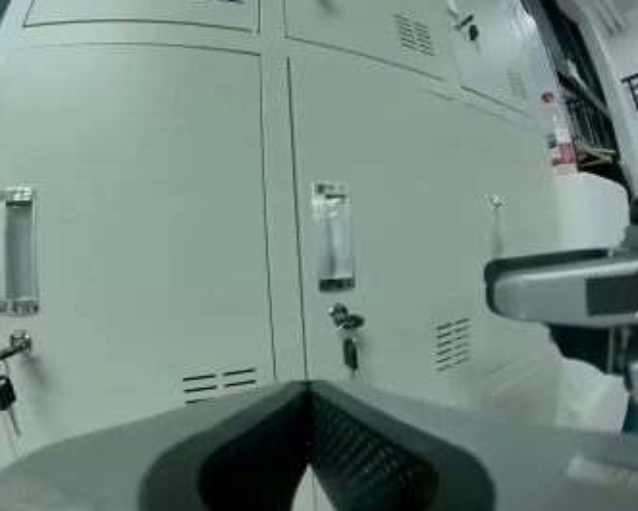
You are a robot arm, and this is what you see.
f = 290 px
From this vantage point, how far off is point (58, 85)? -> approx. 18 cm
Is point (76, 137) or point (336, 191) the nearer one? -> point (76, 137)
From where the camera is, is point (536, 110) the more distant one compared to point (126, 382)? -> yes
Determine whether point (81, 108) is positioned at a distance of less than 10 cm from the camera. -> no
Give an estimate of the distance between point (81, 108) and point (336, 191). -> approx. 26 cm
